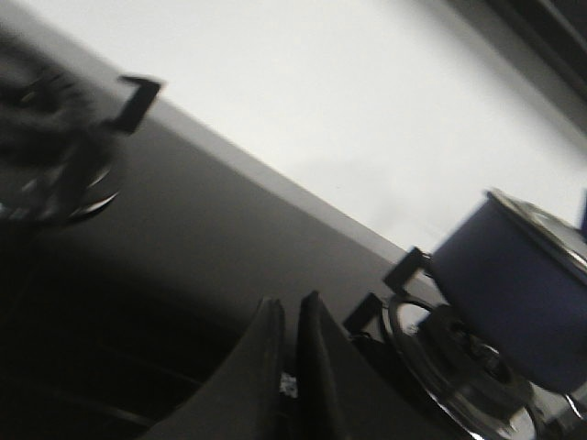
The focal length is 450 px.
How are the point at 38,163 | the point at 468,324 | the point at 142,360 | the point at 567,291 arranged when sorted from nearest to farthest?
1. the point at 142,360
2. the point at 38,163
3. the point at 567,291
4. the point at 468,324

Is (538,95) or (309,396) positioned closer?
(309,396)

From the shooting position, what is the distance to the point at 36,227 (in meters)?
0.241

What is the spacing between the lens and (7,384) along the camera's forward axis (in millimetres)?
168

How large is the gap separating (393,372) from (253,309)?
0.135 m

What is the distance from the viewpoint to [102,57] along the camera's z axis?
0.518 m

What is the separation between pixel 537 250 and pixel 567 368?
3.41 inches

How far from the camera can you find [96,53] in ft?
1.690

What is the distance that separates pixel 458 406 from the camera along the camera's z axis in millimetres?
360

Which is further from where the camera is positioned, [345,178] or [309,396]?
[345,178]

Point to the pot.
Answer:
(523, 297)

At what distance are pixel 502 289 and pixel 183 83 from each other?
1.335 ft

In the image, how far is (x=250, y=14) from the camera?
1.692 feet

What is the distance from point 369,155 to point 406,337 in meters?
0.280

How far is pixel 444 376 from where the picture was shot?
37.3cm

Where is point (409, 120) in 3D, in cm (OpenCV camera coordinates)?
(15.0, -10.6, 58.9)

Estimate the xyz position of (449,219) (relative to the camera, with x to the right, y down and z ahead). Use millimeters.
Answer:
(231, 26, 673)

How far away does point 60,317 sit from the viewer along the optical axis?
0.676 feet
